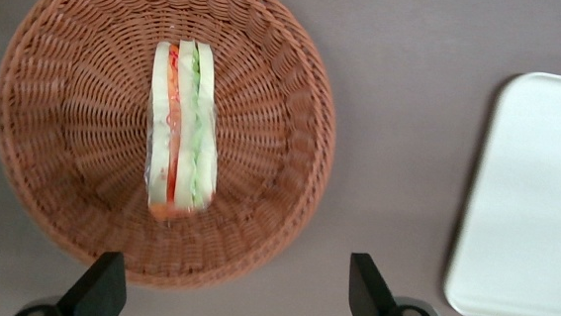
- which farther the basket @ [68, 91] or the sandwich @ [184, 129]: basket
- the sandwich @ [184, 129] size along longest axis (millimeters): 147
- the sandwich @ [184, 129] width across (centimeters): 5
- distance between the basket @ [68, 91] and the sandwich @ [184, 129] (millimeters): 149
